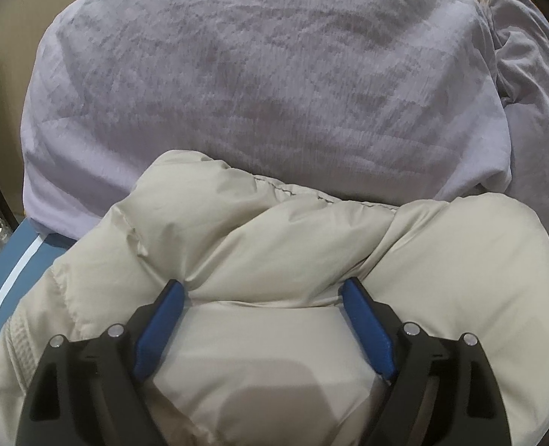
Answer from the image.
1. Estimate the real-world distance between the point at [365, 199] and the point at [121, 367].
My estimate is 16.1 centimeters.
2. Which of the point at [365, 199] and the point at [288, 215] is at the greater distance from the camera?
Looks like the point at [365, 199].
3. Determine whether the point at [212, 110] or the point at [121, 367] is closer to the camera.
The point at [121, 367] is the nearer one.
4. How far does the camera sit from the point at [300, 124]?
Somewhere near 12.9 centimeters.
